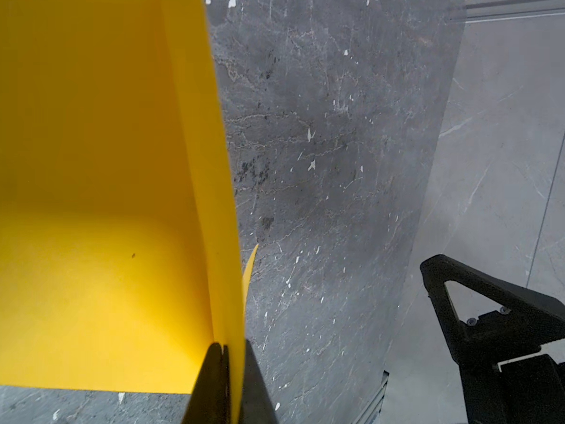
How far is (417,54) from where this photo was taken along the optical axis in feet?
1.405

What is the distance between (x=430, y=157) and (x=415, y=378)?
430 millimetres

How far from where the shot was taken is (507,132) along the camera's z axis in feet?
2.208

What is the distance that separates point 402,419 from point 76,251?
2.717 feet

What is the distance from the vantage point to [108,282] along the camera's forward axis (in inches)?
4.30

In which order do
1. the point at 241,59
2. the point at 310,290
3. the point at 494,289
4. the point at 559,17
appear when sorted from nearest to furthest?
the point at 241,59 < the point at 494,289 < the point at 310,290 < the point at 559,17

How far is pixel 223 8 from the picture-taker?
0.141 metres

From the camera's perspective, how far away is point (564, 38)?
0.630m

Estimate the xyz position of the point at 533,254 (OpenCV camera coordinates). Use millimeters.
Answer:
(437, 64, 661)

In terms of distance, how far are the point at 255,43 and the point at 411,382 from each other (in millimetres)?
768

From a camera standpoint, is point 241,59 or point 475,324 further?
point 475,324

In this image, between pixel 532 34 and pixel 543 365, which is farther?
pixel 532 34

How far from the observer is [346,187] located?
323 millimetres

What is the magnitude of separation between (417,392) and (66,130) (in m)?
0.826

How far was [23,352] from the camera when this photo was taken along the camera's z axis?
0.099m

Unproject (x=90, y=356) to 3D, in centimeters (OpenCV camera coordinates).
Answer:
(-7.4, 5.2, 11.7)

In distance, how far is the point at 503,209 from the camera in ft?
2.234

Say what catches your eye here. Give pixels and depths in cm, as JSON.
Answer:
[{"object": "paper", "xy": [22, 181], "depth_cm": 8.3}]
